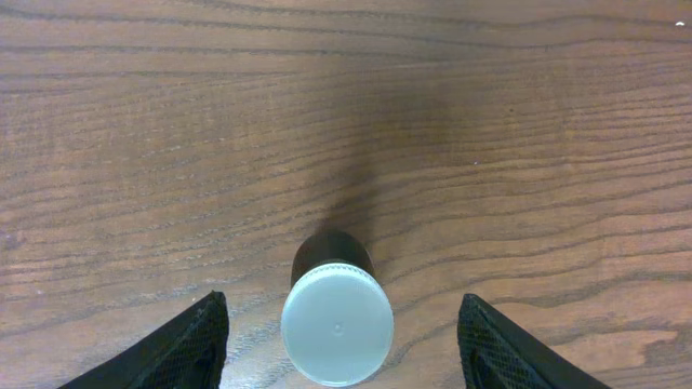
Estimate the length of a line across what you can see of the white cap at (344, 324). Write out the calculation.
Physical size ≈ 2.9 cm
Opposite edges: (281, 324), (393, 324)
Size in the image = 393 − 281 = 112 px
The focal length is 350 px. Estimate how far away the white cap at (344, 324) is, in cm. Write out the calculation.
Distance = focal length × physical size / size in the image = 350 × 2.9 / 112 = 9.1 cm
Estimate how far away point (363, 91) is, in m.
0.217
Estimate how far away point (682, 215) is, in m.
0.211
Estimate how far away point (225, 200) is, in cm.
20.6
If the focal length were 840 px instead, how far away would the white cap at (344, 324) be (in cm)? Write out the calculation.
Distance = focal length × physical size / size in the image = 840 × 2.9 / 112 = 21.8 cm
